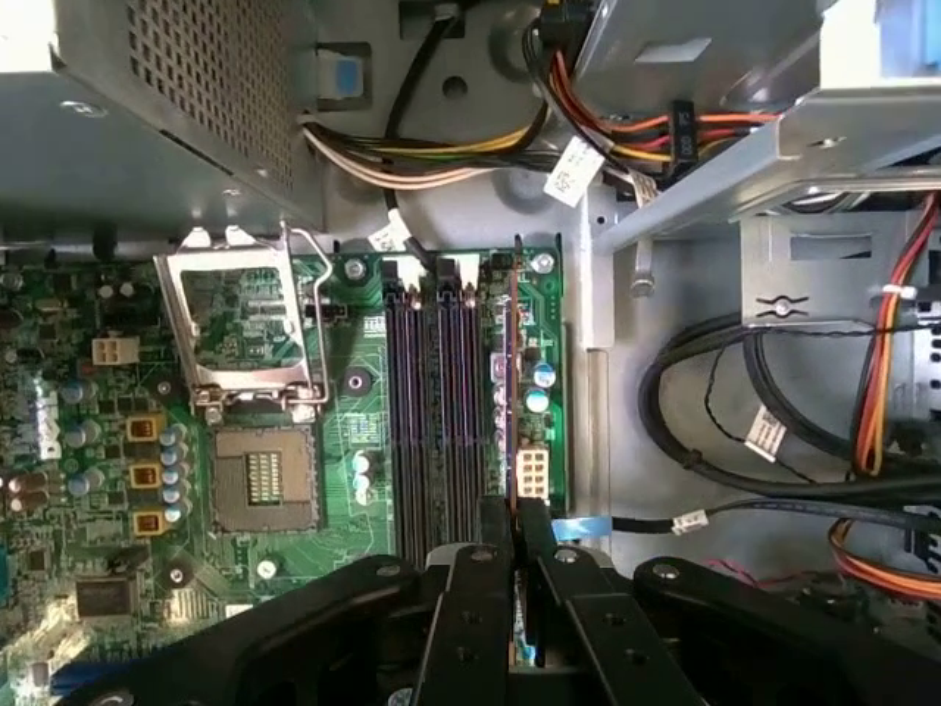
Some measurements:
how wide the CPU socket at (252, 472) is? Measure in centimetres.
4.0 centimetres
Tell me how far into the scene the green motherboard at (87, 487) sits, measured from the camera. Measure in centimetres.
22.0 centimetres
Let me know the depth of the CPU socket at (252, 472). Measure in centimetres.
22.7 centimetres
